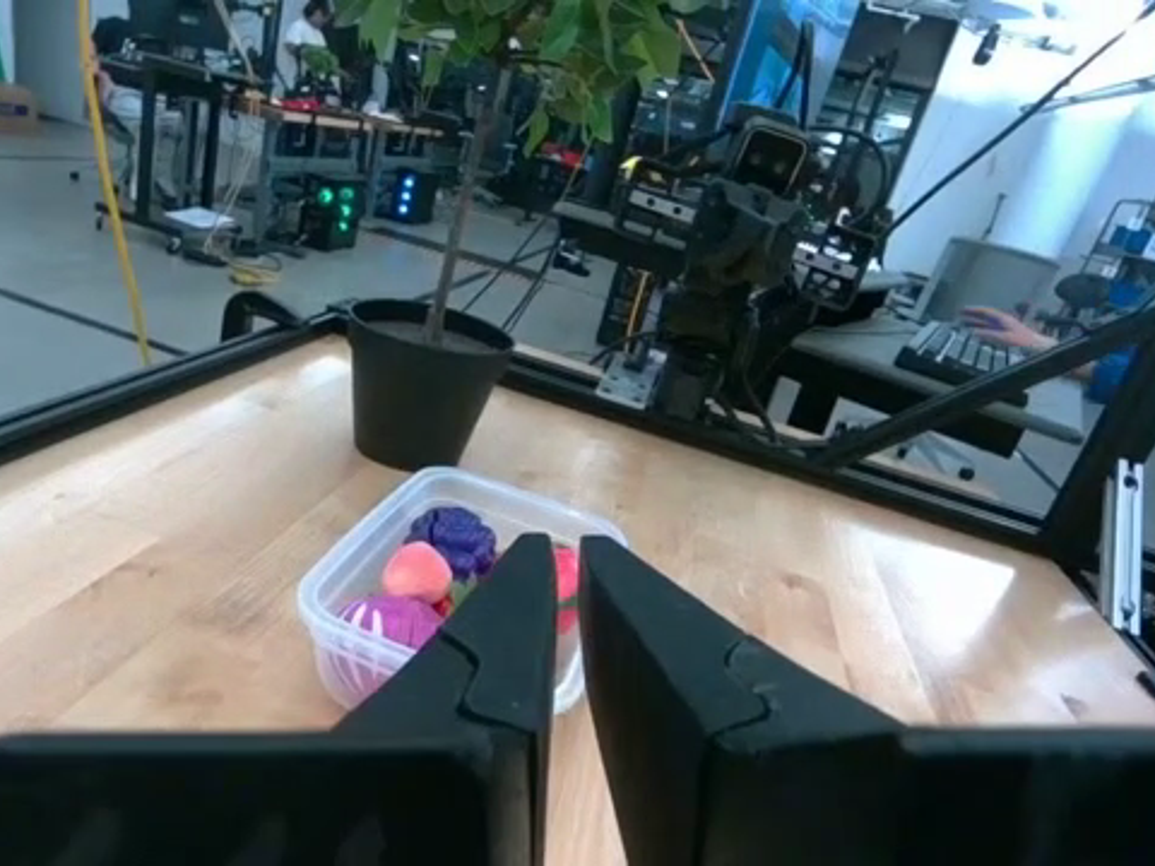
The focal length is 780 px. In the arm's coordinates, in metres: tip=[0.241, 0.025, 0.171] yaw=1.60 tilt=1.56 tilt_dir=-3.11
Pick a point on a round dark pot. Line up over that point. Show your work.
Round dark pot: pixel (422, 383)
Where the gripper would land: below the picture
Error right in the picture ≈ -0.041 m
Error up in the picture ≈ 0.409 m
Picture right, in the arm's axes = (cos(yaw), sin(yaw)) = (cos(1.60), sin(1.60)) = (-0.029, 1.000)
Picture up, in the arm's axes = (-sin(yaw), cos(yaw)) = (-1.000, -0.029)
Move = error right * picture right + error up * picture up = -0.041 * (-0.029, 1.000) + 0.409 * (-1.000, -0.029) = (-0.408, -0.053) m
Goal = tip + move = (0.241, 0.025) + (-0.408, -0.053) = (-0.167, -0.028) m
Distance to move = sqrt((-0.408)^2 + (-0.053)^2) = 0.411 m
Lined up to begin with (within 0.02 m)? 0.411 >= 0.02, so no
